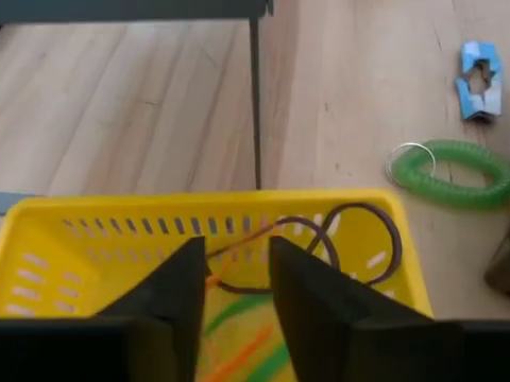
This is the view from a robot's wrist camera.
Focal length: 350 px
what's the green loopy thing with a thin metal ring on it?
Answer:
a coiled plastic wristband or keyring
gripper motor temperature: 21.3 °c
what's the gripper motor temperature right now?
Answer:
21.3 °c
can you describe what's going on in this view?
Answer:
a dark gripper is held over a yellow plastic basket with a brown cord and some green and orange items in it. the basket sits on a pale wood-look surface, with a green coil and a small blue and white object off to the right.
Along the approach axis only, how far from the fingertips to the blue clip at column 479, row 80? Reply in plain English.
Answer:
Along the tool axis, the blue clip at column 479, row 80 sits beyond the tool tip by 5.1 inches.
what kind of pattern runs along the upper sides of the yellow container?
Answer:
it has rows of small slots cut through the plastic.
